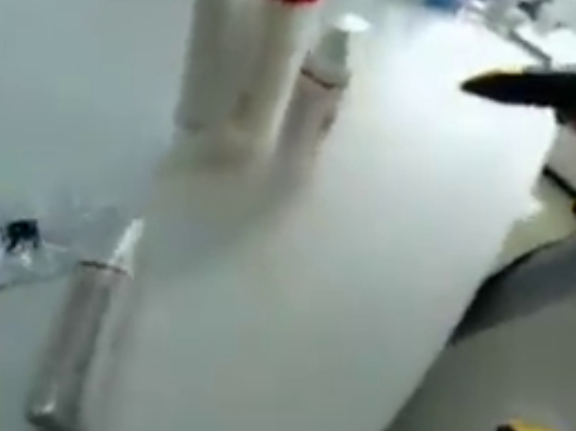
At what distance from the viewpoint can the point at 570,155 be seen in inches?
73.41

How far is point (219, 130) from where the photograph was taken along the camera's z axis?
31.7 cm

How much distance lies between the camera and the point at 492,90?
0.276m

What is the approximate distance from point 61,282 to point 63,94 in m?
0.182

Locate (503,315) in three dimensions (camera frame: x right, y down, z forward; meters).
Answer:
(0.159, 0.070, 0.315)

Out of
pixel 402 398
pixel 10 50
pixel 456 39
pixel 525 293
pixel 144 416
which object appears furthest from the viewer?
pixel 456 39

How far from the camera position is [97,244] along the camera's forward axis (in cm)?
25.2

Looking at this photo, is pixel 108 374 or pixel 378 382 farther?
pixel 378 382

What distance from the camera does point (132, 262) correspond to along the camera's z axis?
0.253m

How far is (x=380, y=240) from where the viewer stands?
326 millimetres

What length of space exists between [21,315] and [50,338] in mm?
21

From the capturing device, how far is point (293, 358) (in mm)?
243

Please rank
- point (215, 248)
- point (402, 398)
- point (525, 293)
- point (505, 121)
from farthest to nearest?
point (505, 121), point (525, 293), point (215, 248), point (402, 398)

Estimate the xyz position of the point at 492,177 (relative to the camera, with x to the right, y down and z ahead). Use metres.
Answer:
(0.205, -0.038, 0.441)

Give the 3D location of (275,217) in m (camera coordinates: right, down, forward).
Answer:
(-0.008, 0.001, 0.311)

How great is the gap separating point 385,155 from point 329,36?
15.3 centimetres

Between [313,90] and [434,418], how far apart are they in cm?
21.0

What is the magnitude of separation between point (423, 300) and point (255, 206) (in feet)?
0.416

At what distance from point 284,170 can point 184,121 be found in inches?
3.33

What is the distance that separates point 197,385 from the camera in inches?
8.49

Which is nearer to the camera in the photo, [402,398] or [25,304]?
[25,304]

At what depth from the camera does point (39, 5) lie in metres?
0.440

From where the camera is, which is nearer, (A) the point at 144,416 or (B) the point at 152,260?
(A) the point at 144,416
